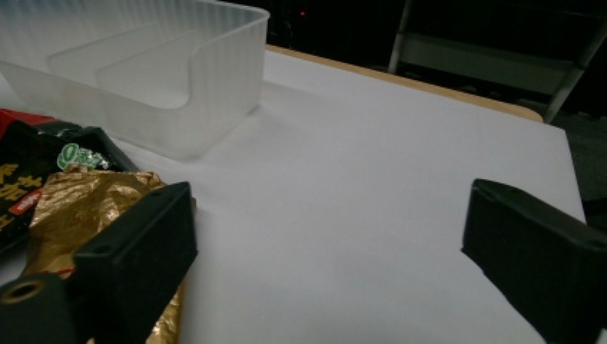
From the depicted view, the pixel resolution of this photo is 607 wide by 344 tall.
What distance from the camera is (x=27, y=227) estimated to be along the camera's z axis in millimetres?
181

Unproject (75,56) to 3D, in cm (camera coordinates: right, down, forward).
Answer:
(-20.9, -10.6, 28.4)

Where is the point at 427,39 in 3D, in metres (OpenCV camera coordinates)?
(0.617, -0.656, 1.533)

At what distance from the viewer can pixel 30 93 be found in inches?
11.22

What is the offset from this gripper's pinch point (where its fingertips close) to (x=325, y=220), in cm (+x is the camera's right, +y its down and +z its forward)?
(0.8, 2.8, 11.3)

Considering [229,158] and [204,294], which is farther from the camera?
[229,158]

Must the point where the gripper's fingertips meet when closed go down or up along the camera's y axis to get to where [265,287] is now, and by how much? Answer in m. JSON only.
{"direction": "down", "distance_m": 0.061}

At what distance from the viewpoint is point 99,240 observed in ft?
0.211

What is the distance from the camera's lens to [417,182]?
26.4 cm

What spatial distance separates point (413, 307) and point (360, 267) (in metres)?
0.037

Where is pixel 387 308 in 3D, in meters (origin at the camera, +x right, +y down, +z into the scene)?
(0.048, 0.078, 0.178)

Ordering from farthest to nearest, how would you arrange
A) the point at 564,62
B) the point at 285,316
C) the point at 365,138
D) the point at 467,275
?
the point at 564,62 → the point at 365,138 → the point at 467,275 → the point at 285,316

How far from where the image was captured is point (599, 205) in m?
1.058

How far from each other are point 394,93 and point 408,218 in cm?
21.0

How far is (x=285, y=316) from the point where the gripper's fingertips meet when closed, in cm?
9.5

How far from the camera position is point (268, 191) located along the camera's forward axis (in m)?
0.243

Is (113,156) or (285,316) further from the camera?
(113,156)

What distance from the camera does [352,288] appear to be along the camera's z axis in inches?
7.31

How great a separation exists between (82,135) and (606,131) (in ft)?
7.719

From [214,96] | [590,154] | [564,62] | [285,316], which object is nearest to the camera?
[285,316]

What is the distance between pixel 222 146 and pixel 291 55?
0.953 ft

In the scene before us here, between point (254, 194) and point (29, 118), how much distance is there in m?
0.196

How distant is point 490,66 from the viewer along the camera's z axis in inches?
58.17

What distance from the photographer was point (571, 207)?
0.252 metres

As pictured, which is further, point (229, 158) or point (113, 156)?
point (229, 158)

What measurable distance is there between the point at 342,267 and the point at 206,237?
0.091m

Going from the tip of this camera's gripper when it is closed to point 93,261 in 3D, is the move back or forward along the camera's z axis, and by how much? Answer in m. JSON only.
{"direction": "back", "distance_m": 0.054}
